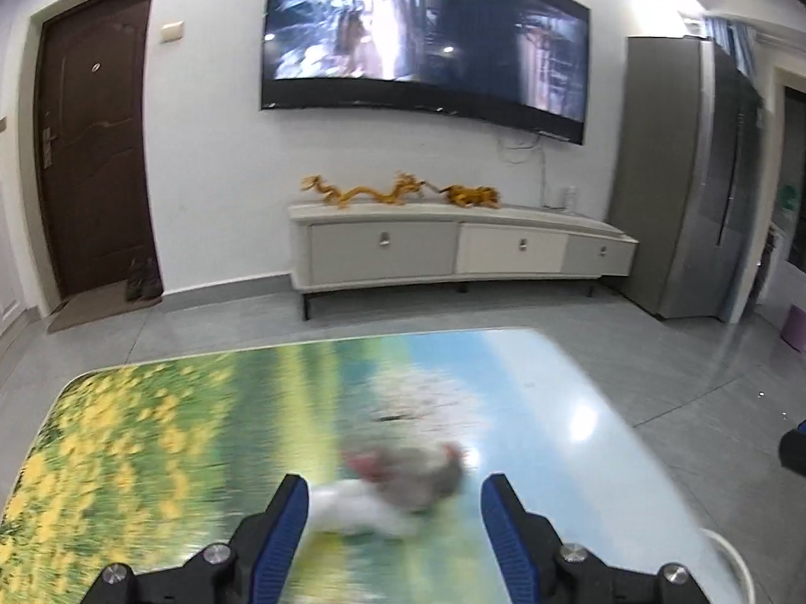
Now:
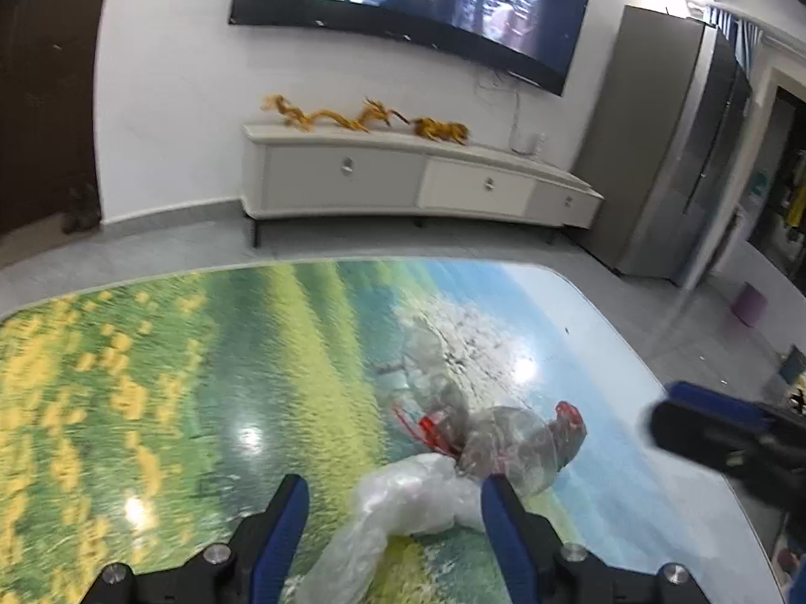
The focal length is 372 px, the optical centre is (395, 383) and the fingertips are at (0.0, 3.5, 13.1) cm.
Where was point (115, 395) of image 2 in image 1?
[162, 437]
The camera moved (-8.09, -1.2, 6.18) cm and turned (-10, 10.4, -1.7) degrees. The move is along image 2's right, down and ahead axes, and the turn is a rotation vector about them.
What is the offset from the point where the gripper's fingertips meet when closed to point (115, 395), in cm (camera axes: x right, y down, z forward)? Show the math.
Match in image 1: (162, 437)
Lens distortion: significant, but it mostly cancels in the depth
Without the rotation = (162, 437) rotated by (10, -10.4, 1.7) degrees = (57, 366)
Shift in x = 57 - 115 = -58 px
Pixels from centre = 57 - 395 = -338 px
Depth = (focal length * move right - pixels from centre * move ahead) / shift = (372 * (-8.09) - (-338) * 6.18) / (-58) = (-3009.48 - (-2088.84)) / (-58) = -920.64 / (-58) = 15.9 cm
Right of the camera: about -15.1 cm
Down from the camera: about 0.6 cm
From the fingertips = (right, down, depth) - fingertips = (-15.1, 0.6, 15.9) - (0.0, 3.5, 13.1) = (-15.1, -2.9, 2.8) cm
Between the fingers? no
